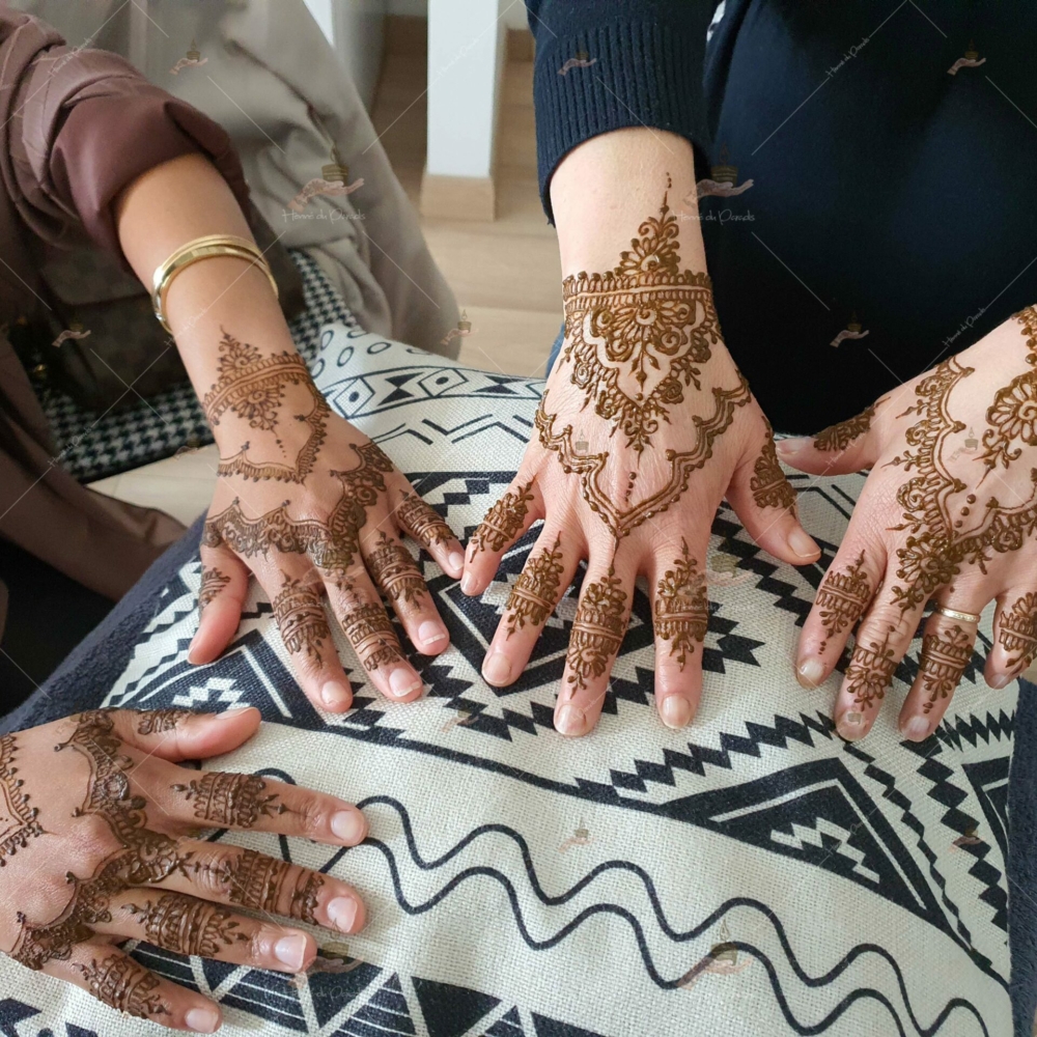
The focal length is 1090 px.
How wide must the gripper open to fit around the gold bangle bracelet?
53 mm
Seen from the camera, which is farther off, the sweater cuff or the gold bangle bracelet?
the gold bangle bracelet
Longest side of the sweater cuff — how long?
73 mm
